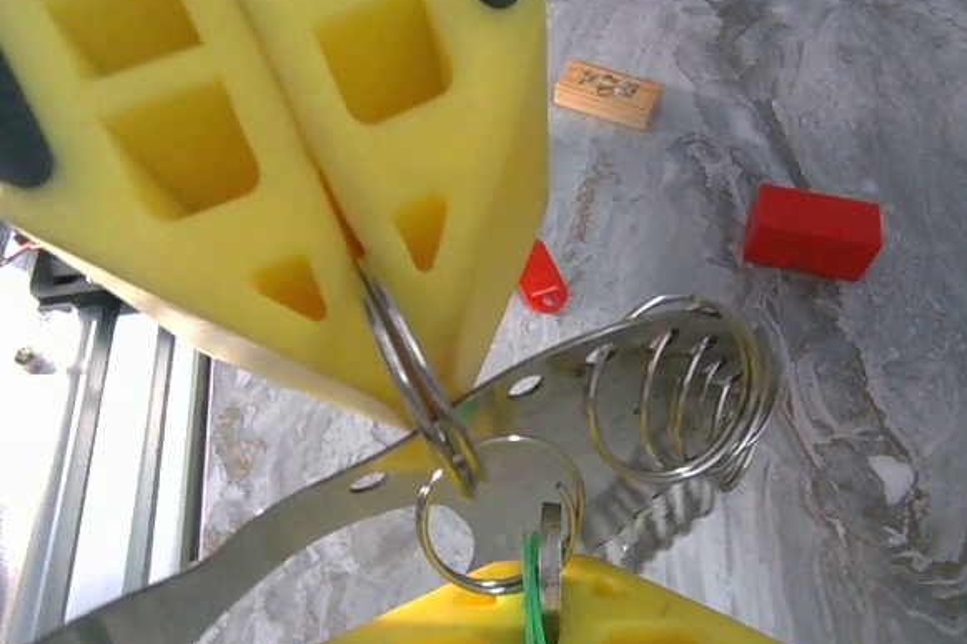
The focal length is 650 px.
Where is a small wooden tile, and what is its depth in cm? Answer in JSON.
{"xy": [590, 89], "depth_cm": 39.6}
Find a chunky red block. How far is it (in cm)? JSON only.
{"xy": [801, 230], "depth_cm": 31.6}
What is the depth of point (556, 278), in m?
0.33
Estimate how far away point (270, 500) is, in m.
0.27
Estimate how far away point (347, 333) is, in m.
0.06
